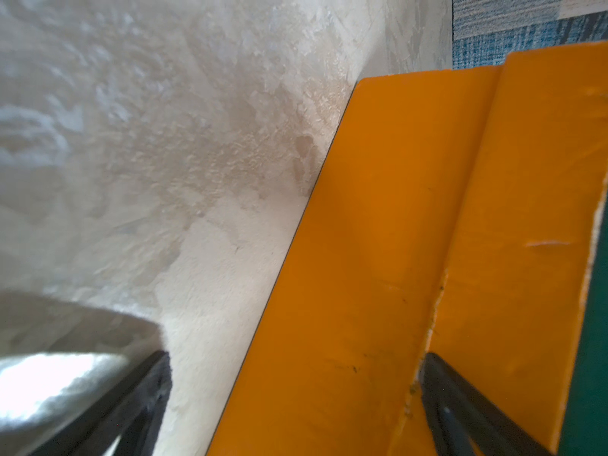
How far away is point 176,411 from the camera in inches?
4.23

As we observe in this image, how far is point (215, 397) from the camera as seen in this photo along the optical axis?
12.4 cm

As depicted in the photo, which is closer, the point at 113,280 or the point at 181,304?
the point at 113,280

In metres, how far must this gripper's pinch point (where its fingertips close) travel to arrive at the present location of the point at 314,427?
0.031

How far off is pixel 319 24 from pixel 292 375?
0.164m

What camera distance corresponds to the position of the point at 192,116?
0.089m

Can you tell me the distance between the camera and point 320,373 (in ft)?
0.371

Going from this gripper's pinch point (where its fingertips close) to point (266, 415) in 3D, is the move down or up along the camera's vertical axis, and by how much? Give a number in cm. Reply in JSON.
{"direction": "down", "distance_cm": 3.2}

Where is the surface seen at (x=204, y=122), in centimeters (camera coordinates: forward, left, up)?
(9.3, 3.7, 3.7)

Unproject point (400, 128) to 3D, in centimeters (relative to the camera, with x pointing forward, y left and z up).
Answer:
(13.8, -5.2, 5.0)

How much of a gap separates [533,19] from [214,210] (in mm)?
459

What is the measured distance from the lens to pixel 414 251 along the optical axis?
0.363 feet

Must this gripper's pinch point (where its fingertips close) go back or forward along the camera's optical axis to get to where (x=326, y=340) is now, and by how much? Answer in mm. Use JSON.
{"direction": "forward", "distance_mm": 20}

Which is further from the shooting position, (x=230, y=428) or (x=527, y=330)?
(x=230, y=428)

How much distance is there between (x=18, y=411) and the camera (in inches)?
2.64

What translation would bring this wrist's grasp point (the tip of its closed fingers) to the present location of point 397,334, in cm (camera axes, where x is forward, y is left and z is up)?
(0.6, -3.9, 0.8)

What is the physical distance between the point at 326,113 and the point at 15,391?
161 mm

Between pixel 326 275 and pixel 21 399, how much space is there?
4.25 inches

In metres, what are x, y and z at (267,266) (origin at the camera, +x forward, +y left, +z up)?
(0.136, 0.020, -0.019)

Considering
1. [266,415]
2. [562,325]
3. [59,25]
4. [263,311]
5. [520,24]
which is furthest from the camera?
[520,24]

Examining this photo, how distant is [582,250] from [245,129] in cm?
12.6

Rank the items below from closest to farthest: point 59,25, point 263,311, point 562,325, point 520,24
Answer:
point 59,25, point 562,325, point 263,311, point 520,24

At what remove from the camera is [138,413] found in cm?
7.6

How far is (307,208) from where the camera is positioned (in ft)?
0.495

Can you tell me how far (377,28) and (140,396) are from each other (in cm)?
23.0

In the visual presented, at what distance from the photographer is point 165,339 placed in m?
0.097

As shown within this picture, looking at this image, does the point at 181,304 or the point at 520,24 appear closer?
the point at 181,304
